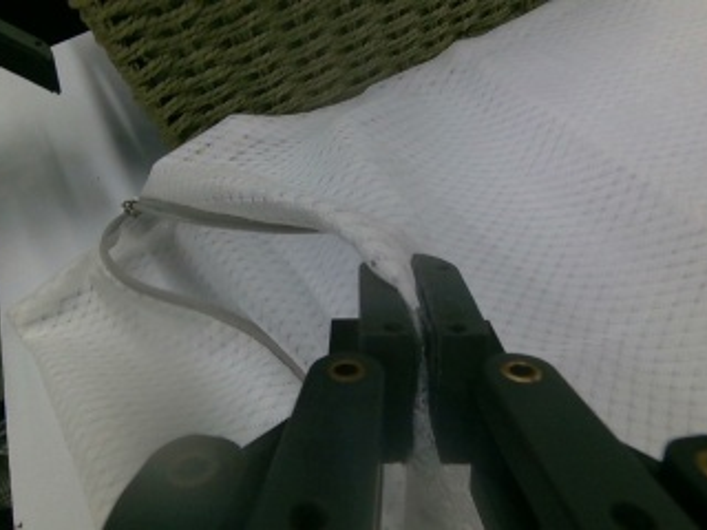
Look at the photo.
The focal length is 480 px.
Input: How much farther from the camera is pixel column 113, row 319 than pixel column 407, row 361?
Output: ~14.4 cm
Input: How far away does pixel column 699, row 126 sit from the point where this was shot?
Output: ~22.3 cm
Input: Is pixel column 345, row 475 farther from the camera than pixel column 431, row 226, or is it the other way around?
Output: Pixel column 431, row 226
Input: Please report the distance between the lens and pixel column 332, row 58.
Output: ~26.2 cm
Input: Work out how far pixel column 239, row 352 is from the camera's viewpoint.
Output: ~19.7 cm
